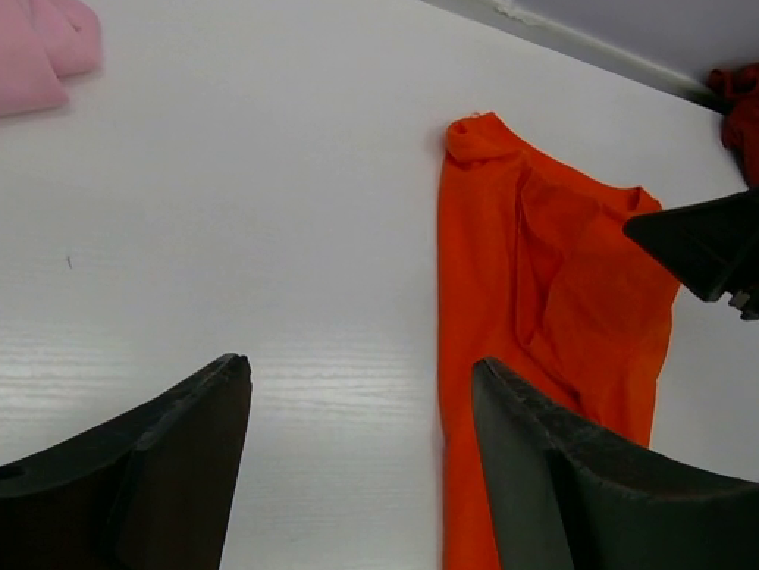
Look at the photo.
How far forward must the end effector still travel before its fingertips draw level with the orange cloth @ (x=548, y=293) (inches)? Answer in JSON. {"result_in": 7.6}
Do we move right or left to line up with the orange cloth @ (x=548, y=293)? Answer in JSON. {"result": "right"}
